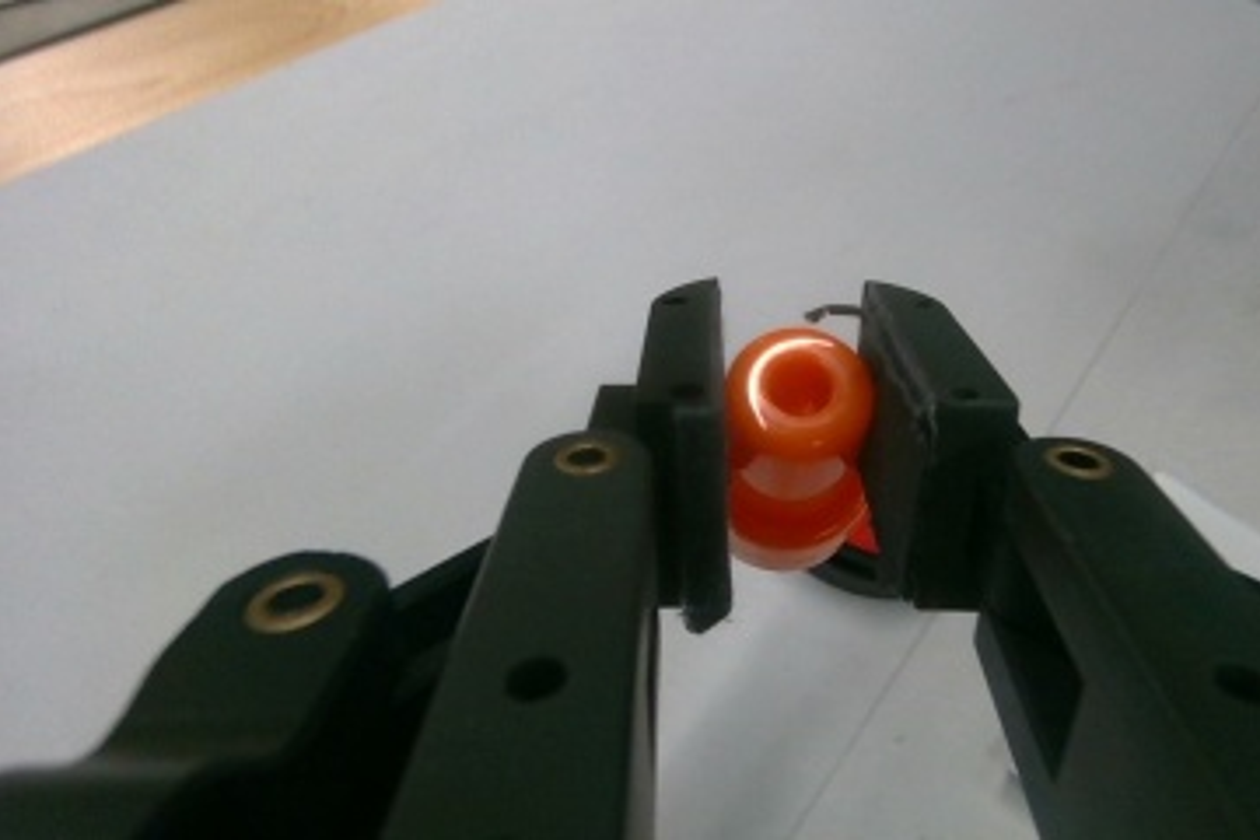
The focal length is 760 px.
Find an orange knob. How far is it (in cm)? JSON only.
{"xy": [796, 376], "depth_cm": 10.6}
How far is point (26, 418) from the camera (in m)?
0.184
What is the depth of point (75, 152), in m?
0.234
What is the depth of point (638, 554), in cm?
6.5
